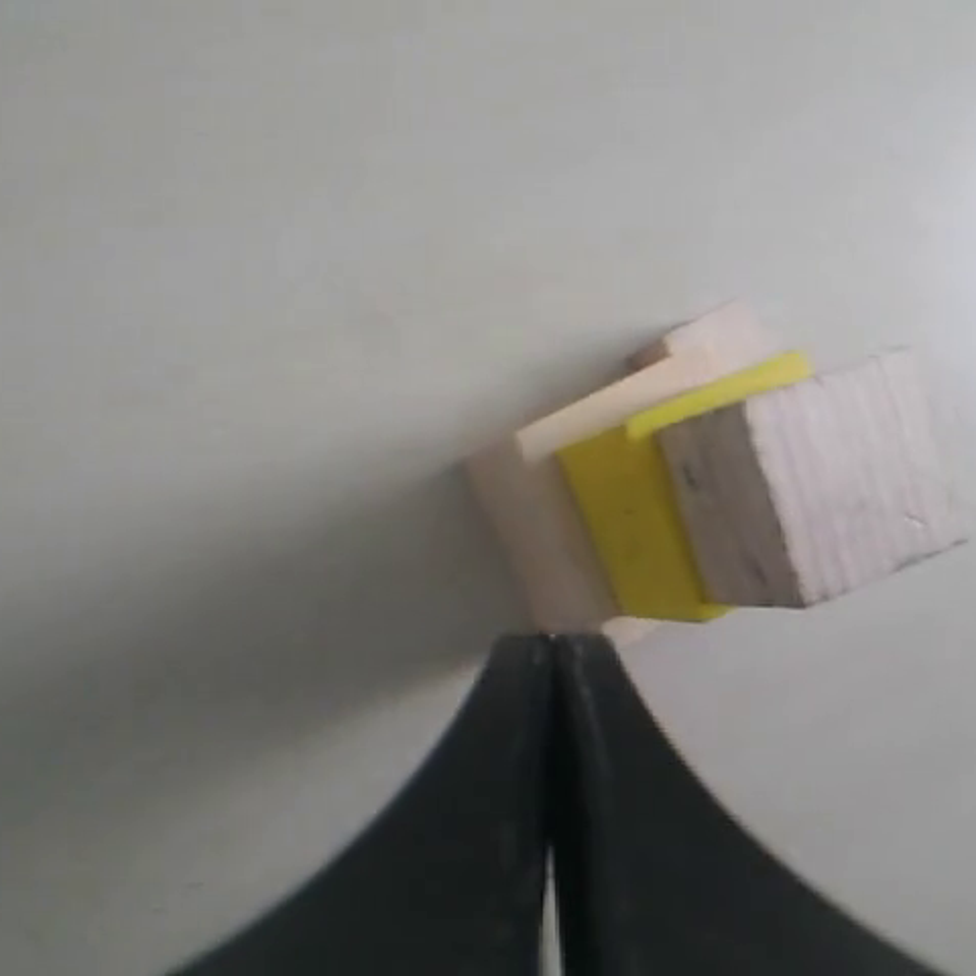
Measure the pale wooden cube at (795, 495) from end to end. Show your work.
True size ≈ 6.4 cm
Endpoints: (689, 530), (934, 451)
Apparent size = sqrt((934 - 689)^2 + (530 - 451)^2) = 257 px
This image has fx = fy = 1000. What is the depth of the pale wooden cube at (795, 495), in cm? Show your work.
Depth = focal length * true size / apparent size = 1000 * 6.4 / 257 = 24.9 cm
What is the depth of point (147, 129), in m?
0.378
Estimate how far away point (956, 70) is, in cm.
49.5
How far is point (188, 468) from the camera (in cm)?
36.7
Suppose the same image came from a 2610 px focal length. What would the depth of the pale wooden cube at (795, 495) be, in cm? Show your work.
Depth = focal length * true size / apparent size = 2610 * 6.4 / 257 = 65.0 cm
